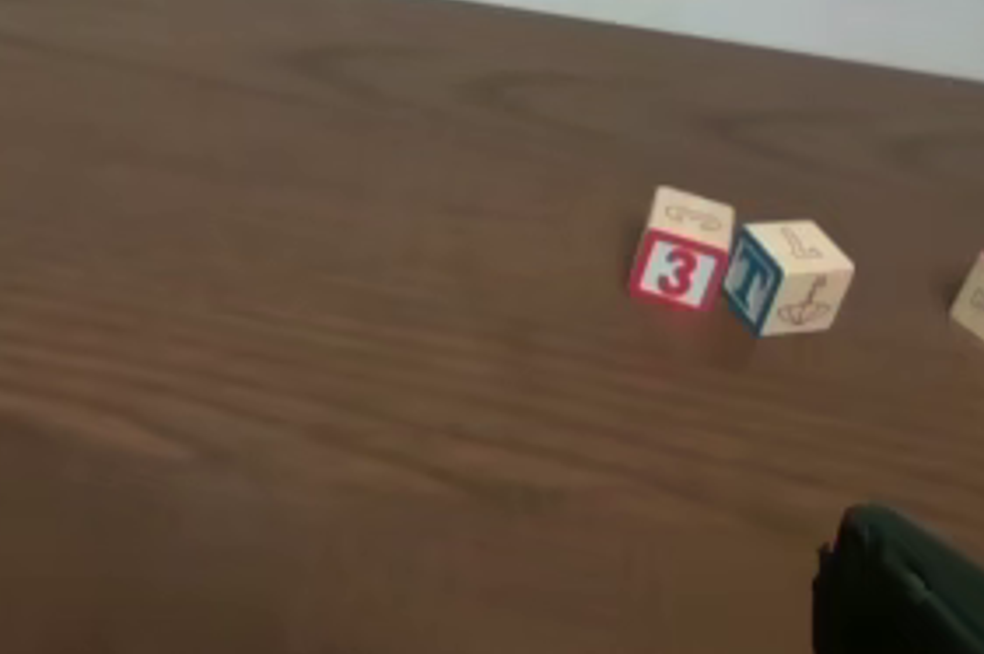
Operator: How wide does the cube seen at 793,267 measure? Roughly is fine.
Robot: It measures about 4 cm.
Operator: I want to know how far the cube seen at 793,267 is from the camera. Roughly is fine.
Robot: Around 39 cm.
